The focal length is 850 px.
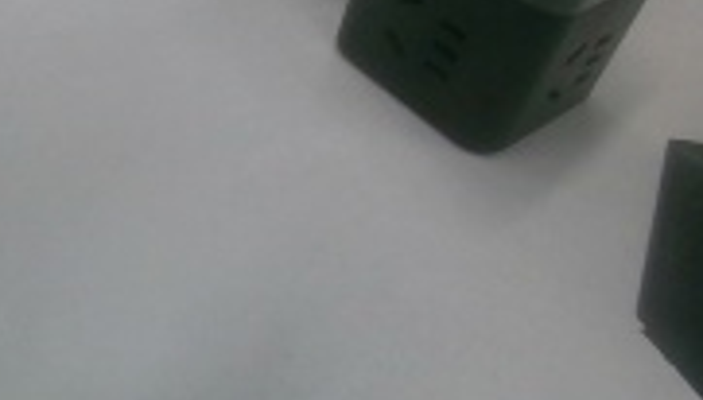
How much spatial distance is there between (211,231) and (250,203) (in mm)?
13

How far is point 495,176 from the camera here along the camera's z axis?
0.226 meters

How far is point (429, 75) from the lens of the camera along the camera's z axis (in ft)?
0.734

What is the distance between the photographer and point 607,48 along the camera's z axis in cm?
23.7

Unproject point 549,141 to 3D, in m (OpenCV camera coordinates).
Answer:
(0.053, -0.016, 0.243)

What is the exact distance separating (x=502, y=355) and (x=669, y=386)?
0.121 ft

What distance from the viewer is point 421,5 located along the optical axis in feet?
0.708

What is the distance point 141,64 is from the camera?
0.217m

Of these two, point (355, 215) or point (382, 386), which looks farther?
point (355, 215)

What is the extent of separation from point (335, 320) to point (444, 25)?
3.19 inches

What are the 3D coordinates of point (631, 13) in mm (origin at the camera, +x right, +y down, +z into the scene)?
(71, -49, 230)

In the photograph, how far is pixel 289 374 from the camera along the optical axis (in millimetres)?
167

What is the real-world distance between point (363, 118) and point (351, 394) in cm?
8.3

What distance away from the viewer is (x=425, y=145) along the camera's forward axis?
0.745 feet

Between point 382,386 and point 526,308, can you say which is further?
point 526,308

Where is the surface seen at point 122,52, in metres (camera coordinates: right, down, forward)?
(-0.062, -0.040, 0.218)

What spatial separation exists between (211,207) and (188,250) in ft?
0.047

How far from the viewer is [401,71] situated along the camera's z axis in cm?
22.9

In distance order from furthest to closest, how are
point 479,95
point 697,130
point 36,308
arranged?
point 697,130, point 479,95, point 36,308

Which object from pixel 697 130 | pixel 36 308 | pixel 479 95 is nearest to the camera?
pixel 36 308

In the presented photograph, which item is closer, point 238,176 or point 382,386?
point 382,386

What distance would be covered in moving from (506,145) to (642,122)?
0.182 ft

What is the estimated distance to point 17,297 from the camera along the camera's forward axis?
15.9cm
